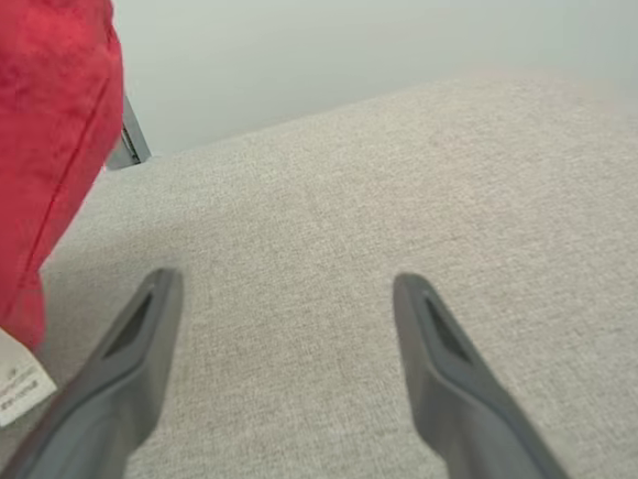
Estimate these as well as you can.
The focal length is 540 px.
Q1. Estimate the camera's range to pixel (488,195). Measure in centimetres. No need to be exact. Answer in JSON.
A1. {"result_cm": 29}

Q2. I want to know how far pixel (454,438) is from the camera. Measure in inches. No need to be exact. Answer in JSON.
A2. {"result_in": 3}

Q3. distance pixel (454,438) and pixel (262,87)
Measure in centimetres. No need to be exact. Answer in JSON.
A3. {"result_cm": 67}

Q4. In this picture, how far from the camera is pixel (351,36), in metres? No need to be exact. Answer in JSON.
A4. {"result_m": 0.69}

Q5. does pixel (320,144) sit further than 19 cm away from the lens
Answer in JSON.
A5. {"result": true}

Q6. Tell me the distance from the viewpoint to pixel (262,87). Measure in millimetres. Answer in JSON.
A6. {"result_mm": 704}

